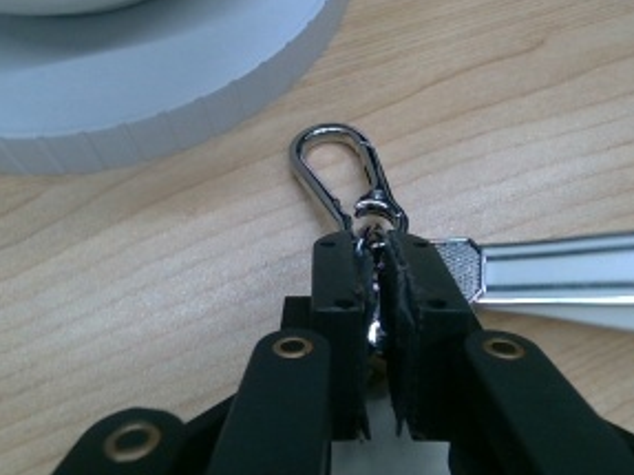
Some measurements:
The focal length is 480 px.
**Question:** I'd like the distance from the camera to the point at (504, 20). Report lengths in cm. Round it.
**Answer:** 16 cm.

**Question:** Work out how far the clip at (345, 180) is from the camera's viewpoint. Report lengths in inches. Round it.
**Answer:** 5 in.

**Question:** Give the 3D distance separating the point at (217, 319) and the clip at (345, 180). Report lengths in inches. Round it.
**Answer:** 2 in.

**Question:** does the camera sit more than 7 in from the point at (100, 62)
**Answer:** No.

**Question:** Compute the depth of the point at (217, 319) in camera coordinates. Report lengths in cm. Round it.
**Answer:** 11 cm.

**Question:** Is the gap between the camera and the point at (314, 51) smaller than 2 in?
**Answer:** No.

